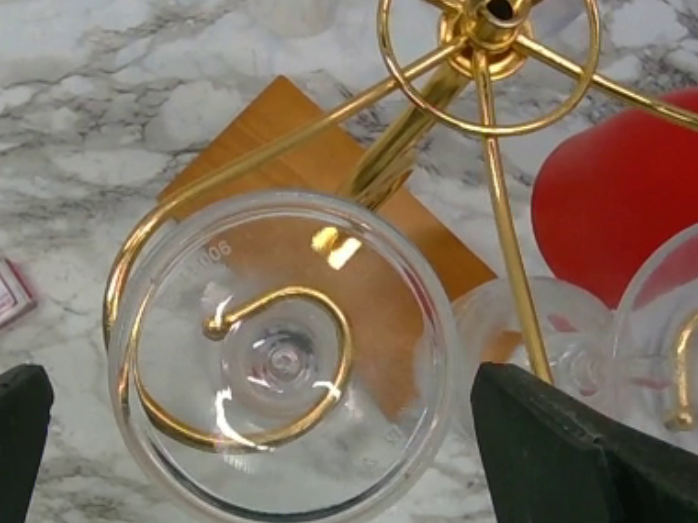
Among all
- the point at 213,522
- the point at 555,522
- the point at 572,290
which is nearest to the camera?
the point at 555,522

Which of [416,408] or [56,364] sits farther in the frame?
[56,364]

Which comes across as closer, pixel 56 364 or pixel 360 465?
pixel 360 465

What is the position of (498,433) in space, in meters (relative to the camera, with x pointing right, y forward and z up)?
(0.028, 0.135, -0.032)

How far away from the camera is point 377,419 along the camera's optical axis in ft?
0.483

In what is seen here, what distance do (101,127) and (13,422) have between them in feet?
1.302

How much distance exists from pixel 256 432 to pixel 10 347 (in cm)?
37.3

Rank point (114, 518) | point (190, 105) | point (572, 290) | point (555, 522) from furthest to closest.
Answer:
point (190, 105), point (114, 518), point (572, 290), point (555, 522)

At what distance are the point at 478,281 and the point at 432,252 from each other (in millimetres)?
36

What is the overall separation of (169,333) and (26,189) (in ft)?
1.254

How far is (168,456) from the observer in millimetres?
139

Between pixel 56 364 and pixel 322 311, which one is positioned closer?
pixel 322 311

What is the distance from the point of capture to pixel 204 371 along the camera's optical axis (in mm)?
144

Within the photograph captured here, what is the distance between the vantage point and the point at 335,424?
148 millimetres

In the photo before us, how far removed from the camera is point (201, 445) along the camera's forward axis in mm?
142

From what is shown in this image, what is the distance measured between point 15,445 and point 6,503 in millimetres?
10

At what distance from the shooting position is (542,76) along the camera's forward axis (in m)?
0.537

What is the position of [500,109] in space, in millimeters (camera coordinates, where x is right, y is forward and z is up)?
(107, 528, 108)

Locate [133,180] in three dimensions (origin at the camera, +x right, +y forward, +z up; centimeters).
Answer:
(-14.7, 48.4, 5.5)

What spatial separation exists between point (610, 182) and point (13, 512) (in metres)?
0.235

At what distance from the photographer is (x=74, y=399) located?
0.459 m

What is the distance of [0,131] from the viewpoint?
47.6 centimetres

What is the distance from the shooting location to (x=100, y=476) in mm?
455
